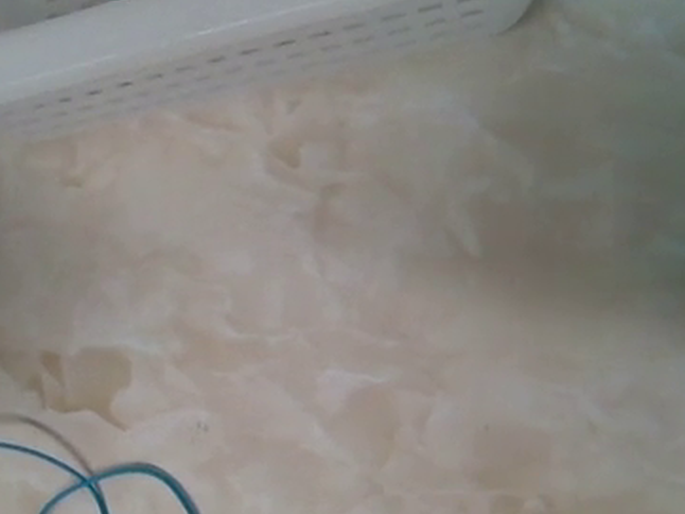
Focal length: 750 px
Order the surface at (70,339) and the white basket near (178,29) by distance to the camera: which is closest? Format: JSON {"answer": "white basket near (178,29)"}
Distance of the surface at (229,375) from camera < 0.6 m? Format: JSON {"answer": true}
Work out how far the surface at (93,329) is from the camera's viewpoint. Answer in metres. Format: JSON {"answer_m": 0.267}
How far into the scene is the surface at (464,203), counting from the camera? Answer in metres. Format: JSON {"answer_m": 0.244}
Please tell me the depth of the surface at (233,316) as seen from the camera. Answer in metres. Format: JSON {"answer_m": 0.255}
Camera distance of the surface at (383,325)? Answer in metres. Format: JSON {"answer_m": 0.241}
